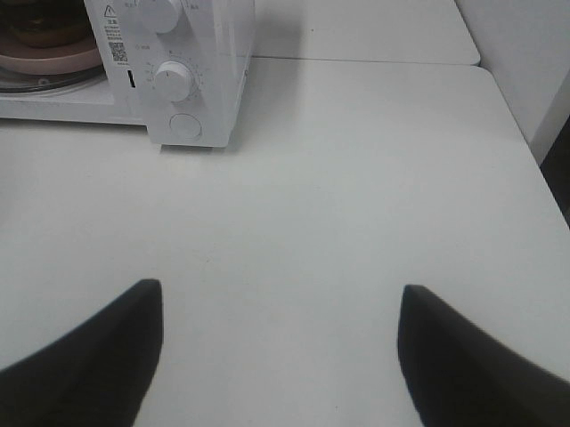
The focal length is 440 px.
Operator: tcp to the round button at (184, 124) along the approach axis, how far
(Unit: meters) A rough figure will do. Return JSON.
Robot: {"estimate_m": 0.40}
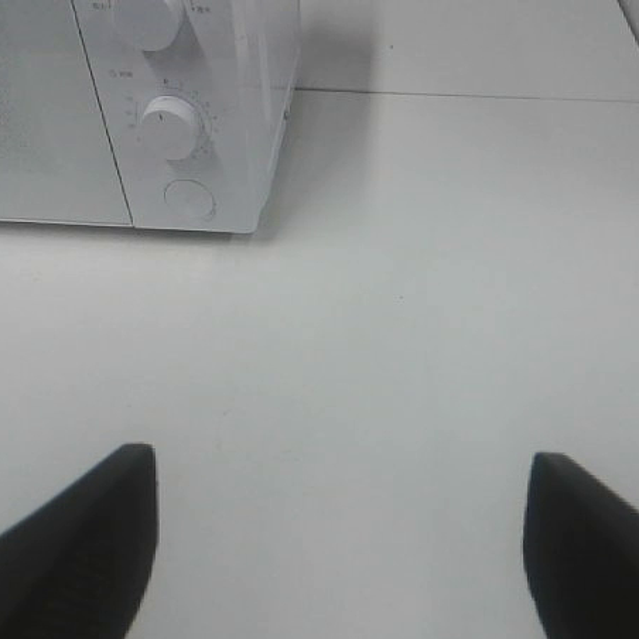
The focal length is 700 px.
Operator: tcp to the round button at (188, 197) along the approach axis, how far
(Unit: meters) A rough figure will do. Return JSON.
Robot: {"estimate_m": 0.40}
